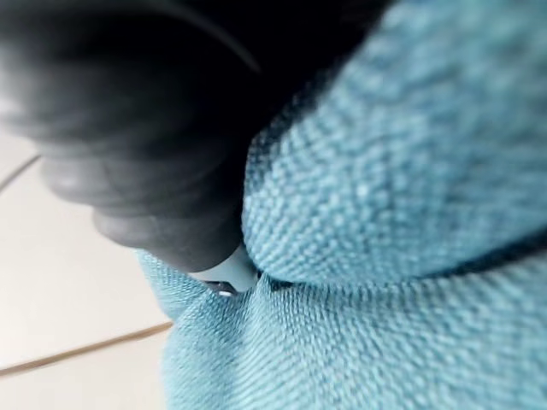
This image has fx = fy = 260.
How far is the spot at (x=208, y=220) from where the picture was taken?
About 75 millimetres.
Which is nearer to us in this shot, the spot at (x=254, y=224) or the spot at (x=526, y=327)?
The spot at (x=526, y=327).
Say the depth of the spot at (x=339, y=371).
About 67 millimetres.
